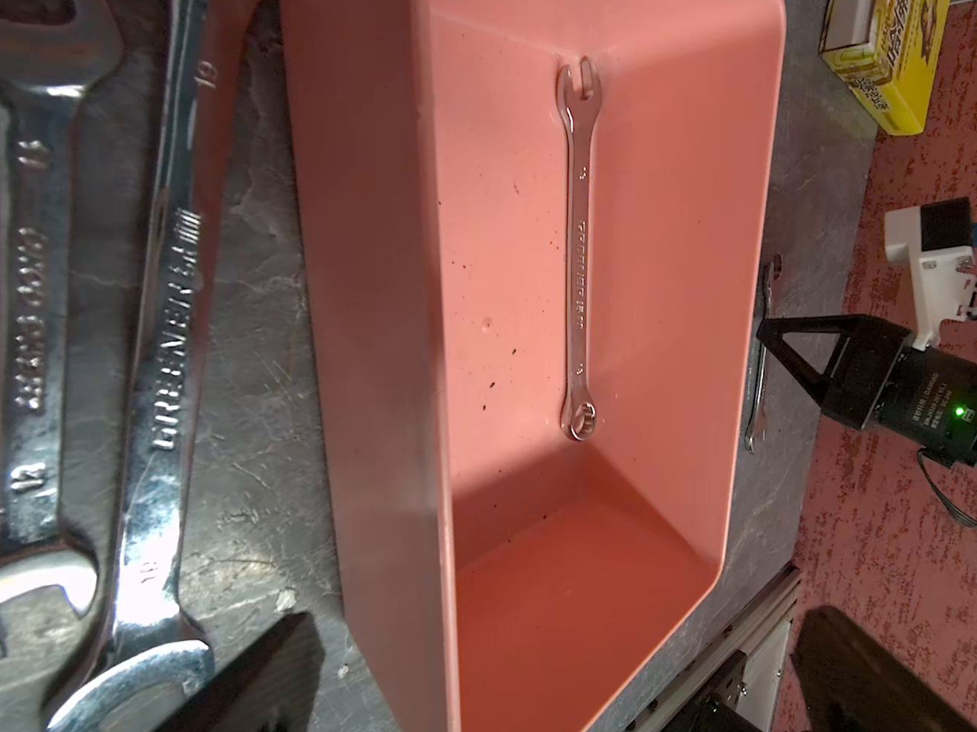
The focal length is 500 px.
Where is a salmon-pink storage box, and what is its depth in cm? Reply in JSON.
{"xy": [532, 553], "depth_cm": 25.1}
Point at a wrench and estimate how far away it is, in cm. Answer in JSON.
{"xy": [145, 646], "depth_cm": 14.3}
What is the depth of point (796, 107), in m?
0.421
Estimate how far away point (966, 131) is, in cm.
60.6
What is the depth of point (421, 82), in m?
0.093
